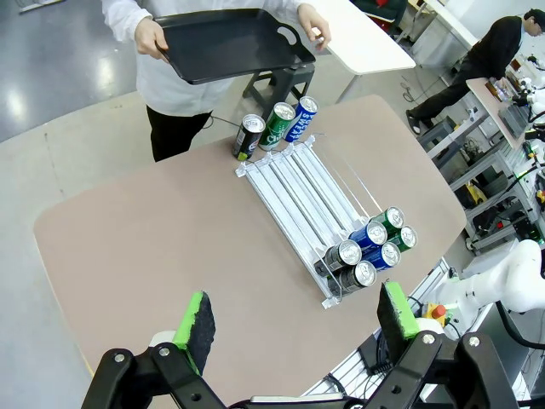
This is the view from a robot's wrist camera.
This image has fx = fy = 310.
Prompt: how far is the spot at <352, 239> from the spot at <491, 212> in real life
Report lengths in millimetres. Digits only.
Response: 2358

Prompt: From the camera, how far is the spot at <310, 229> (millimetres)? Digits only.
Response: 719

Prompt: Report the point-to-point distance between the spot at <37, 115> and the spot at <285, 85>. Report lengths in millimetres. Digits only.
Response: 1583

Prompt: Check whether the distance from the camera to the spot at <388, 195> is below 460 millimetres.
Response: nope

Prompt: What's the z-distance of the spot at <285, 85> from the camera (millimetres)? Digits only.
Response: 1781

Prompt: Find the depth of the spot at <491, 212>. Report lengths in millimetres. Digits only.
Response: 2229

